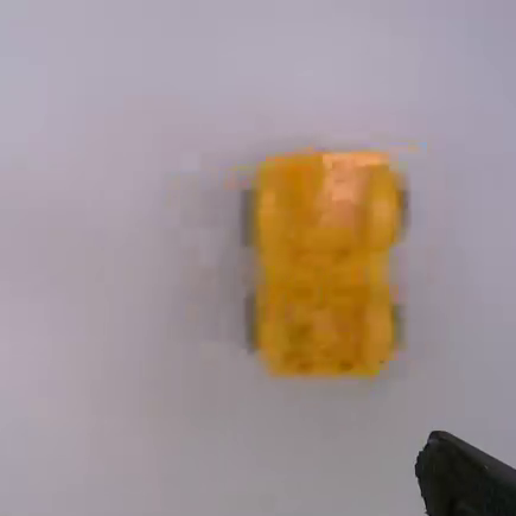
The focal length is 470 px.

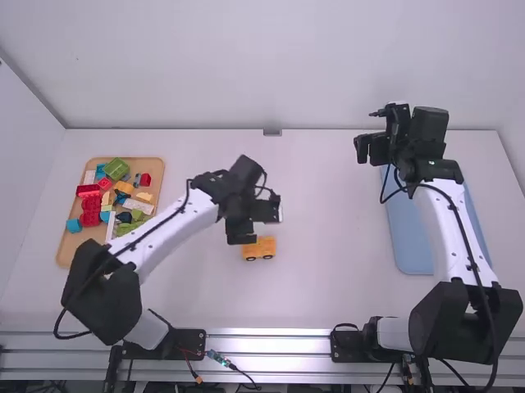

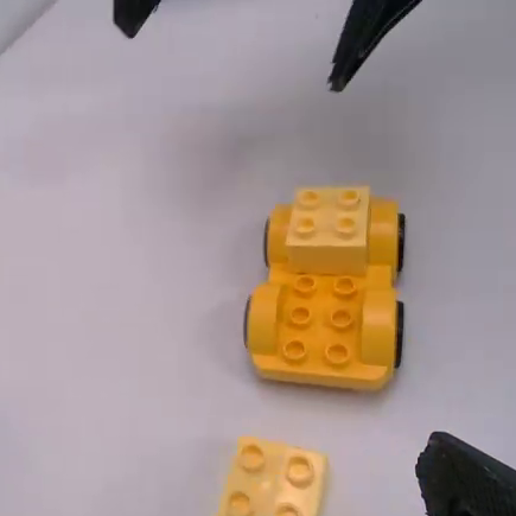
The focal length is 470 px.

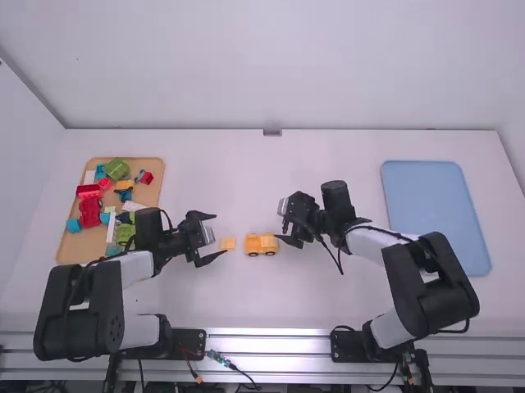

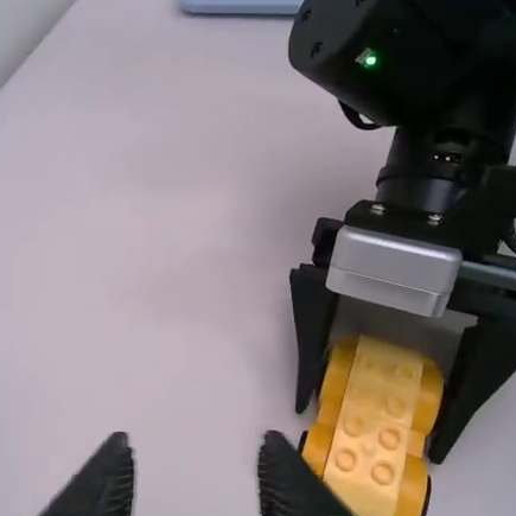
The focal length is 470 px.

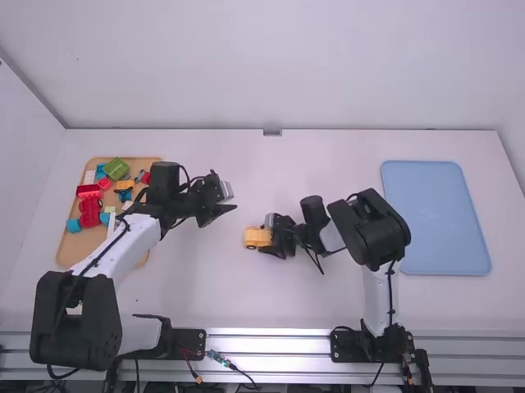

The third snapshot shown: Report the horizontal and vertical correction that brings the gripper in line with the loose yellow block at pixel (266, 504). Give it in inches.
right 1.0 inches / down 2.3 inches

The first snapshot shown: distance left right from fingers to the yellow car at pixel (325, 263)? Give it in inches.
right 2.1 inches

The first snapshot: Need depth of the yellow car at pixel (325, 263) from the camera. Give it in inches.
7.1 inches

